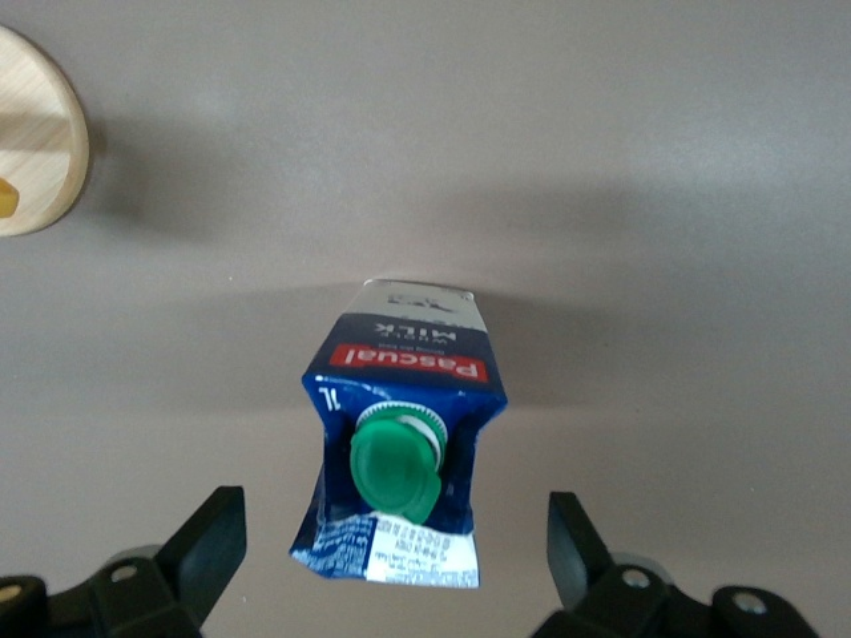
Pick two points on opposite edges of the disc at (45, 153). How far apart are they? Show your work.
True span ≈ 10.6 cm
Endpoints: (45, 52), (45, 227)
Apparent span = 227 - 52 = 175 px
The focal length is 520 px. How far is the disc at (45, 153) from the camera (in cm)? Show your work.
Depth = focal length × true span / apparent span = 520 × 10.6 / 175 = 31.5 cm
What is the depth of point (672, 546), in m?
0.408
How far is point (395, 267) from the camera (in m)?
0.351
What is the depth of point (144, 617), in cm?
8.6
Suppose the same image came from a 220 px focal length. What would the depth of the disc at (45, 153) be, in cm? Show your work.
Depth = focal length × true span / apparent span = 220 × 10.6 / 175 = 13.3 cm
